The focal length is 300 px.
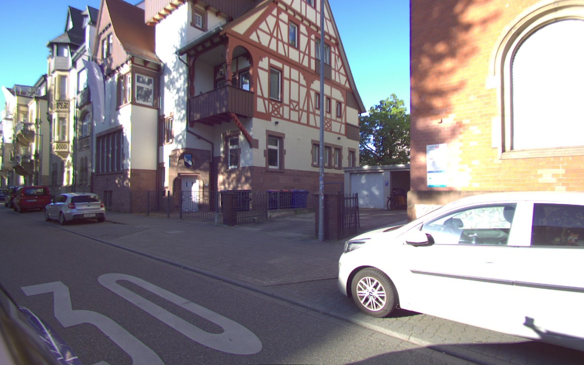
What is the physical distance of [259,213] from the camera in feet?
43.7

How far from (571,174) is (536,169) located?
0.48m

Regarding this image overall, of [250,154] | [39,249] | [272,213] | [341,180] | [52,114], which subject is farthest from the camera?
[52,114]

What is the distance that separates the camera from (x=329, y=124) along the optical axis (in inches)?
841

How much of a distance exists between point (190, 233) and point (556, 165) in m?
9.78

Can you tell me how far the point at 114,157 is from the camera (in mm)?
19949

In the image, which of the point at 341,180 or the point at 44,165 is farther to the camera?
the point at 44,165

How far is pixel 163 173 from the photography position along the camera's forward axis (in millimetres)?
19118

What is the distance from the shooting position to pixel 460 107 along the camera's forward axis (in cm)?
636

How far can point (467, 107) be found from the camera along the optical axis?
20.5 feet

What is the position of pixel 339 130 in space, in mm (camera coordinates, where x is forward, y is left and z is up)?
(22396, -3862, 3656)

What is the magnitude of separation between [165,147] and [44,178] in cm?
2708

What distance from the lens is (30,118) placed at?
1476 inches

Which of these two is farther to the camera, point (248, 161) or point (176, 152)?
point (176, 152)

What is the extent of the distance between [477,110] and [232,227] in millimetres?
8512

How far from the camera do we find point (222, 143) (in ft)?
58.1

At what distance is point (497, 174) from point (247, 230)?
25.2 ft

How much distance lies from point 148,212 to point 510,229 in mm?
19052

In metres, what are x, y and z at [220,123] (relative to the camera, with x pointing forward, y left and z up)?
(17.68, 3.91, 3.26)

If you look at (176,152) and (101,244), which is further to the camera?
(176,152)

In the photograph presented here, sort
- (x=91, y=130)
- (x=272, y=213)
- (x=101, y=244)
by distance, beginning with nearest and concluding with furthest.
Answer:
(x=101, y=244), (x=272, y=213), (x=91, y=130)

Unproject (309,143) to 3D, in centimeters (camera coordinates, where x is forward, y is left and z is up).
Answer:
(1962, -142, 236)

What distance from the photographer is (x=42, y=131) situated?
35456 mm
